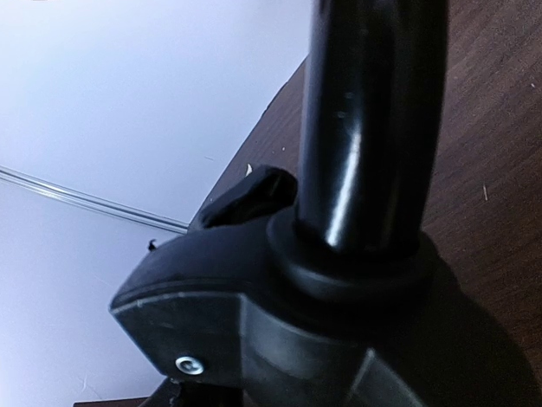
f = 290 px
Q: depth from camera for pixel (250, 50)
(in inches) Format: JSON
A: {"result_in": 16.0}
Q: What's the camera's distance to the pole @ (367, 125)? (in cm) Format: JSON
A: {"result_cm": 4.4}
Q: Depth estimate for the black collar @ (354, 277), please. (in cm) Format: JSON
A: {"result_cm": 4.9}
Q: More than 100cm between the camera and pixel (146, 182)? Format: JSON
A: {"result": false}
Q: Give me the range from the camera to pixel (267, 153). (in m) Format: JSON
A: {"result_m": 0.428}
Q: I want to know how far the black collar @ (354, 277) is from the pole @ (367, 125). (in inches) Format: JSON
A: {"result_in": 1.0}
